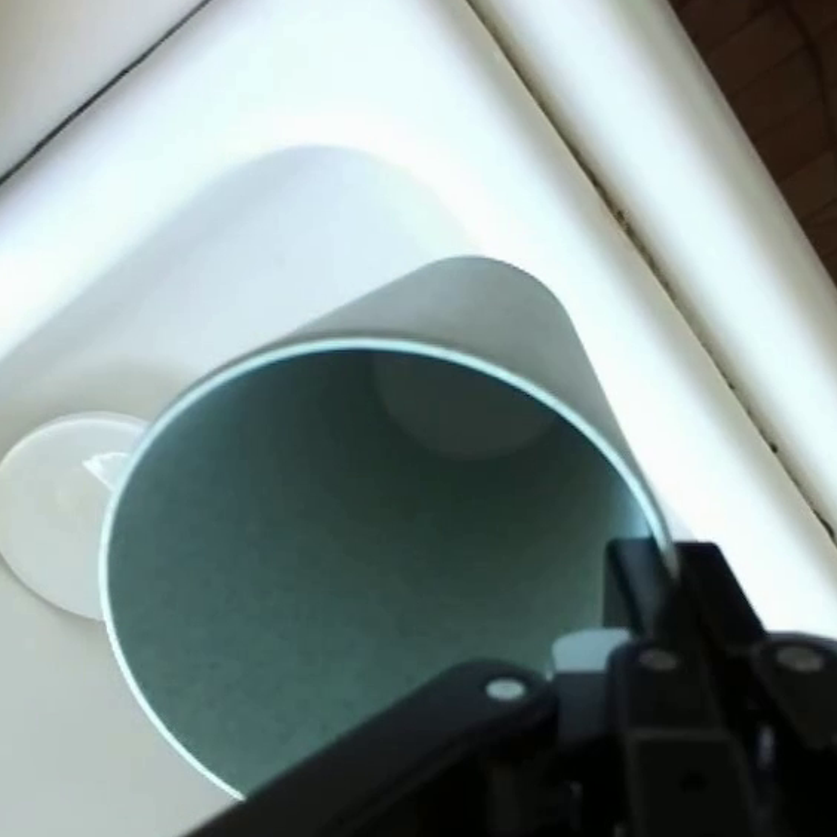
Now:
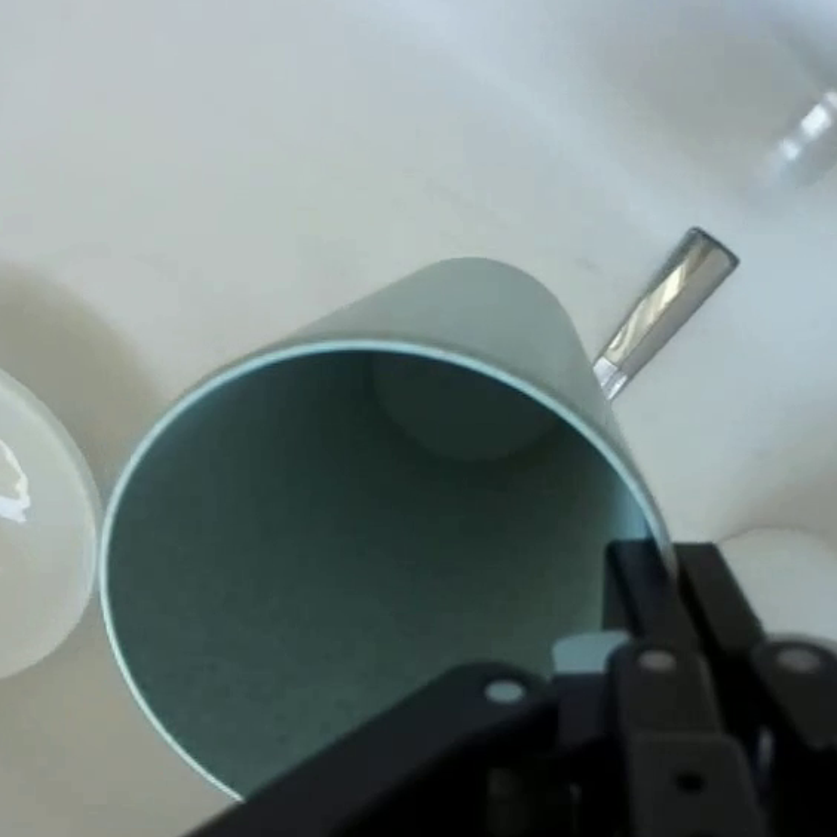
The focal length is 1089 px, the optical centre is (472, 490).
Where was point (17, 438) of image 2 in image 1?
hidden
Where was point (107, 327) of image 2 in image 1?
hidden
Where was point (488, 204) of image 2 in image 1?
hidden
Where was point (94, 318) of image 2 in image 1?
hidden
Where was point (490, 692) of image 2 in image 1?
on the gripper
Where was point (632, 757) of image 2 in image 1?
on the gripper
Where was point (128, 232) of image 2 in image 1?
hidden
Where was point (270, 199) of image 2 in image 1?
hidden
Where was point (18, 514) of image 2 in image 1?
hidden
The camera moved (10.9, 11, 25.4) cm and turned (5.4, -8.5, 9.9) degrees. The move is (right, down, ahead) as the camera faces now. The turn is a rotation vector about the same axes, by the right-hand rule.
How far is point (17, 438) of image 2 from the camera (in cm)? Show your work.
Match in image 1: hidden, so can't triangulate
Depth ≈ 41.1 cm
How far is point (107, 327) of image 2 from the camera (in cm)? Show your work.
Match in image 1: hidden, so can't triangulate
Depth ≈ 41.0 cm
